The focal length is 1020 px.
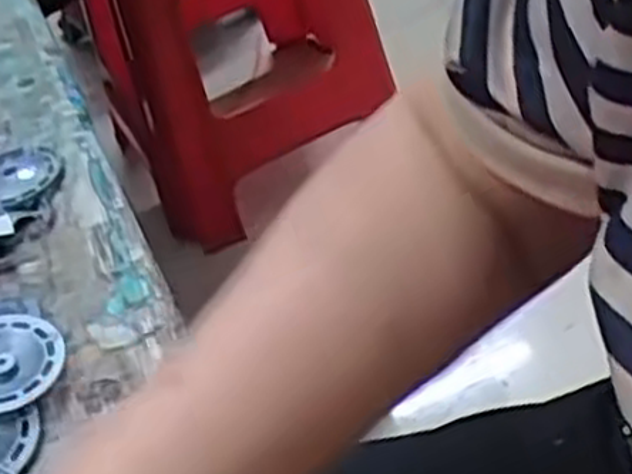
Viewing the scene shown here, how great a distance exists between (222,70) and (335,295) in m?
1.367

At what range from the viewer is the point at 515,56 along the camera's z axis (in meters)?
0.303

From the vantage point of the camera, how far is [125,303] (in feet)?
1.653

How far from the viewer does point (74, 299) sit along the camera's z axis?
512 millimetres

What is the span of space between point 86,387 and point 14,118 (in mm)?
227

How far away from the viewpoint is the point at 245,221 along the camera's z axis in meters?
1.411

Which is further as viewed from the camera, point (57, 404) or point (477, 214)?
point (57, 404)

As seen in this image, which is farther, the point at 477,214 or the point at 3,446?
the point at 3,446

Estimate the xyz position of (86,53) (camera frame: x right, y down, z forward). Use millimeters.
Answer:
(-391, -311, 1745)

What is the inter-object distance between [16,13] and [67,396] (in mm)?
328

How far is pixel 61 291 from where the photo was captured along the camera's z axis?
1.704ft

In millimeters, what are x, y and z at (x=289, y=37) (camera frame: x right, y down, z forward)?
(-45, -334, 1740)

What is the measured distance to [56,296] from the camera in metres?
0.518

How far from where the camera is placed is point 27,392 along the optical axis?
462 mm

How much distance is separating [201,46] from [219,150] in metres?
0.342

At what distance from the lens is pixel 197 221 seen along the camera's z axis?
4.539ft

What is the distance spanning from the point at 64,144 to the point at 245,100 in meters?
1.096

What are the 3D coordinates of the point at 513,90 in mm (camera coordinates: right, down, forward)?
(57, -43, 303)

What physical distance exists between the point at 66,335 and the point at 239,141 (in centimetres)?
81.4

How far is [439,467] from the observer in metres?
0.455
